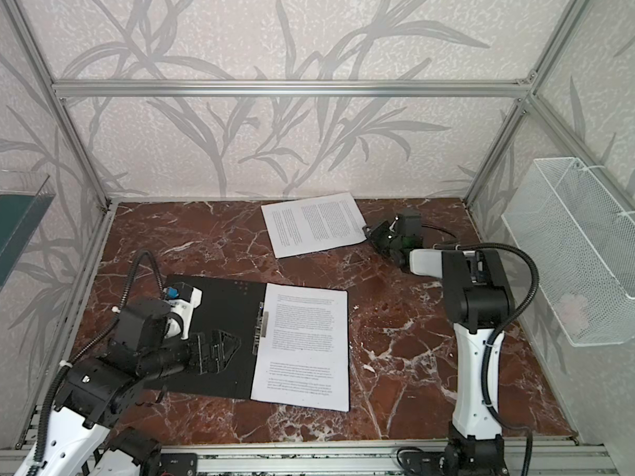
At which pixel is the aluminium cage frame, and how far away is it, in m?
(172, 456), 0.768 m
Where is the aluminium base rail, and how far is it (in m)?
(362, 472), 0.768 m
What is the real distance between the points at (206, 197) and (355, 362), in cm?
69.4
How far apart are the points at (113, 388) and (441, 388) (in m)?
0.718
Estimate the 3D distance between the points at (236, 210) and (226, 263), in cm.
20.6
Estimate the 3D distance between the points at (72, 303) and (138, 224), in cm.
28.7
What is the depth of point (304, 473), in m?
0.768
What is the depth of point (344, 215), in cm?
119.8
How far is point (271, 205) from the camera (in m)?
1.251
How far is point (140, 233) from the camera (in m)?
1.160
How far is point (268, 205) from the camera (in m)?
1.239
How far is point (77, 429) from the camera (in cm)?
45.8
